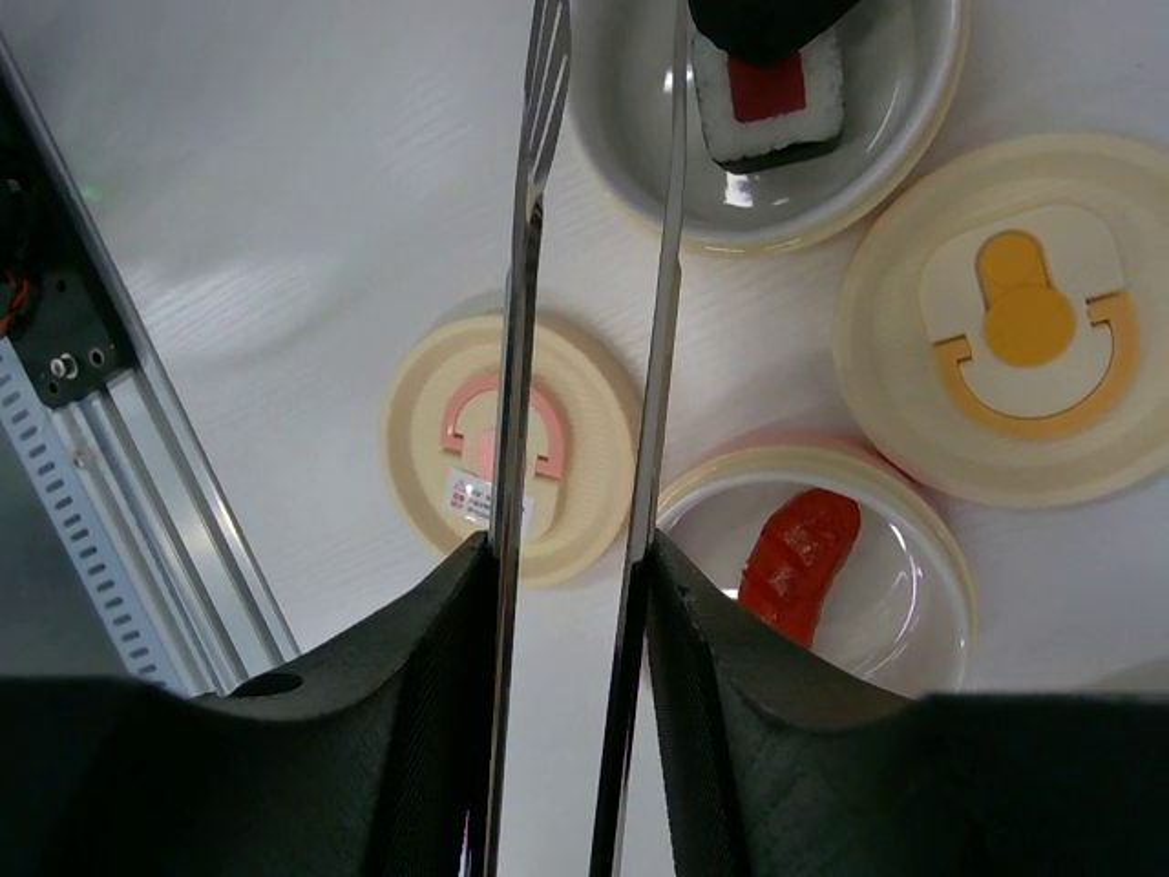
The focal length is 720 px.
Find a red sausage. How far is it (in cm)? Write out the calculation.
Pixel: (806, 543)
Endpoints: (757, 542), (834, 576)
Span in the image = √((834 − 757)² + (576 − 542)²) = 84 px
Real span ≈ 2.6 cm
Distance = focal length × real span / span in the image = 720 × 2.6 / 84 = 22.3 cm
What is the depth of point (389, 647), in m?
0.085
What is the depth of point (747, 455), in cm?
23.2
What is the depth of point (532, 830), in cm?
35.3
